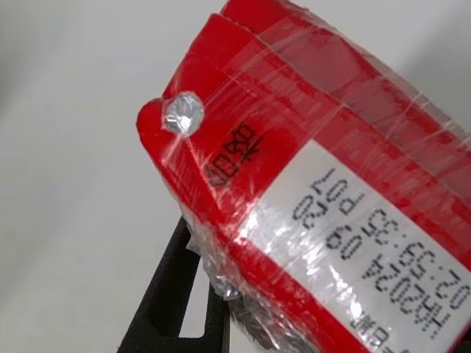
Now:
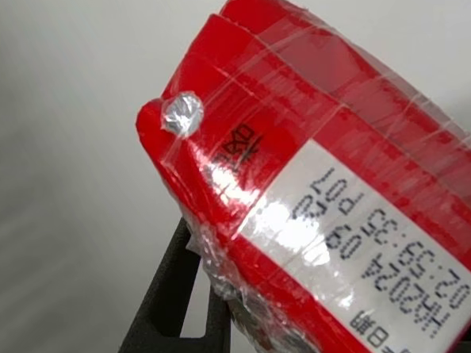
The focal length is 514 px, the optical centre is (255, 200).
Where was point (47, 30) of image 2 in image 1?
out of view
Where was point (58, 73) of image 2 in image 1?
out of view
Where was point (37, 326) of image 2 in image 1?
out of view
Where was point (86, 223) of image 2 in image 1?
out of view
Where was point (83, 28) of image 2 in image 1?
out of view
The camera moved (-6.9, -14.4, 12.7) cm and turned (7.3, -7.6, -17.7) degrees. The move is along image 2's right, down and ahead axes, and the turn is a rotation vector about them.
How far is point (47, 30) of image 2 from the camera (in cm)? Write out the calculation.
Same point in image 1: out of view, so can't triangulate
Depth by eye ≈ 21.3 cm
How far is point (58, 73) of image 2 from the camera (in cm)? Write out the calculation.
Same point in image 1: out of view, so can't triangulate
Depth by eye ≈ 20.1 cm
